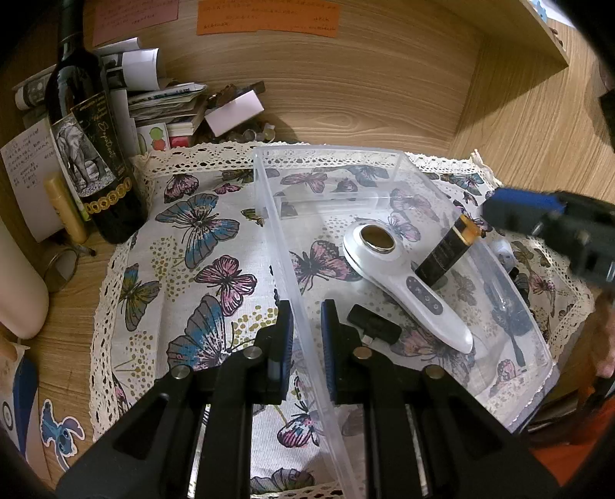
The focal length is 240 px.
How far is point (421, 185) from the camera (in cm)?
21.3
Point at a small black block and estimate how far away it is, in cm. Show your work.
Position in the image: (375, 326)
Edges: (369, 336), (380, 315)
Span in pixels = sqrt((380 - 369)^2 + (336 - 315)^2) = 24 px
Physical span: about 1.8 cm
Depth = focal length * physical span / span in pixels = 240 * 1.8 / 24 = 18.0 cm
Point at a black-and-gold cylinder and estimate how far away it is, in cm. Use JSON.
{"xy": [446, 250], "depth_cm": 17.0}
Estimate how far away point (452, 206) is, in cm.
18.0
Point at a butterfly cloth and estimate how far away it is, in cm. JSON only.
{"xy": [200, 269], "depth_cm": 19.0}
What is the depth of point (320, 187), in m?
0.242
